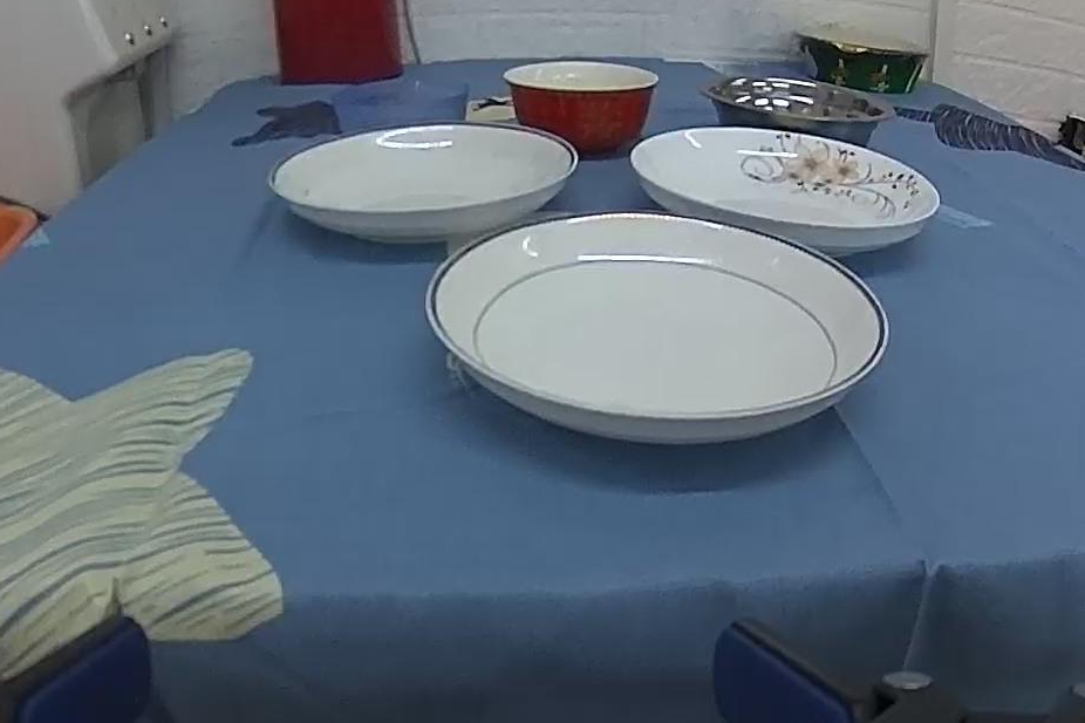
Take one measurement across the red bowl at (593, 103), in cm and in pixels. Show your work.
True span ≈ 9.2 cm
Edges: (514, 108), (648, 108)
Apparent span = 648 − 514 = 134 px
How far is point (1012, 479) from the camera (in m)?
0.26
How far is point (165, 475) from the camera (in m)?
0.29
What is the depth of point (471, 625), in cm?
24.0
